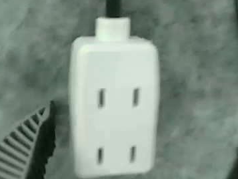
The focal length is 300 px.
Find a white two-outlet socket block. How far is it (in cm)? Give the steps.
Position in the image: (114, 104)
Edges: (114, 18), (114, 174)
Size in pixels = 174 − 18 = 156 px
Actual size ≈ 5.6 cm
Depth = focal length × actual size / size in pixels = 300 × 5.6 / 156 = 10.8 cm
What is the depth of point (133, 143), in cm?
10.7
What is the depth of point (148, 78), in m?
0.10
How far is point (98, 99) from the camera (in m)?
0.10
